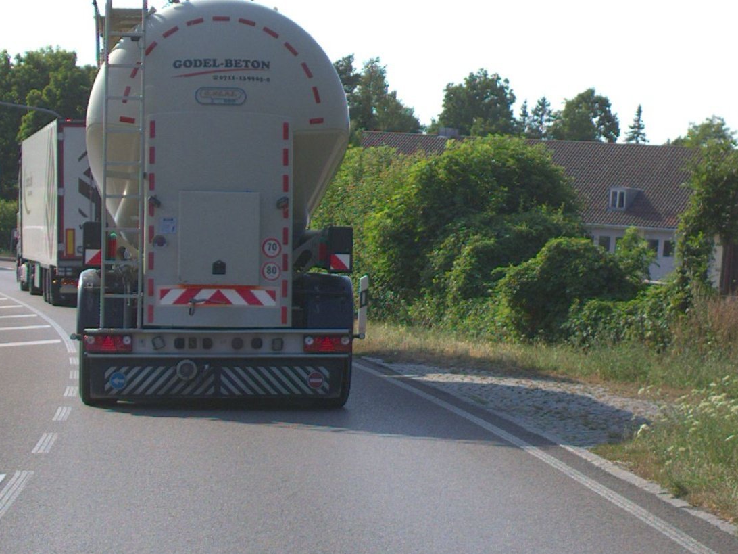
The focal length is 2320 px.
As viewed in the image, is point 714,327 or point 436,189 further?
point 436,189

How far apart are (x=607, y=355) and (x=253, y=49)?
8.92m

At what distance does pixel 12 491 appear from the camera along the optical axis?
14138mm

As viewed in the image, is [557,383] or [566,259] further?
[566,259]

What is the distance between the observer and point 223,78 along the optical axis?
20991mm

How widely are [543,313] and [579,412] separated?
1419 cm

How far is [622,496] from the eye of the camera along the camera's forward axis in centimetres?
1439

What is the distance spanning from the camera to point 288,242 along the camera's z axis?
20946 mm

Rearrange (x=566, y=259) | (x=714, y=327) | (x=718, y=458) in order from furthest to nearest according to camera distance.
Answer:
(x=566, y=259), (x=714, y=327), (x=718, y=458)

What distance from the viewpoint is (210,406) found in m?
21.5

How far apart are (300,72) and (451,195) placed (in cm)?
2069

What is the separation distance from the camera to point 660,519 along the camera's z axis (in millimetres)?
13228

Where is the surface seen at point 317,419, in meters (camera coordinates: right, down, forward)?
(-0.45, 1.23, 20.16)

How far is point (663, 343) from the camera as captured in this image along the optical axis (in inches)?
1299

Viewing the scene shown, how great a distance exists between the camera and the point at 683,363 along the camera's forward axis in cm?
2848

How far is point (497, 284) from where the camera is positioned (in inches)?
1565

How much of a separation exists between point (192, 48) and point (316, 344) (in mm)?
2918

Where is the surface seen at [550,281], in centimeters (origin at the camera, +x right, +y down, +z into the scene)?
(278, 6, 3549)

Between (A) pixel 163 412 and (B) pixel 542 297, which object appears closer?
(A) pixel 163 412

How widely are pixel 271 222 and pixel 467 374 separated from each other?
720 cm

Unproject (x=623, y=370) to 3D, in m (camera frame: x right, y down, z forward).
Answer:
(3.12, 1.14, 28.36)

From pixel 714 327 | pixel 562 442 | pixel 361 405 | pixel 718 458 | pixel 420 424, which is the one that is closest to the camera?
pixel 718 458

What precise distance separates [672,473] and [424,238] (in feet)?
87.4
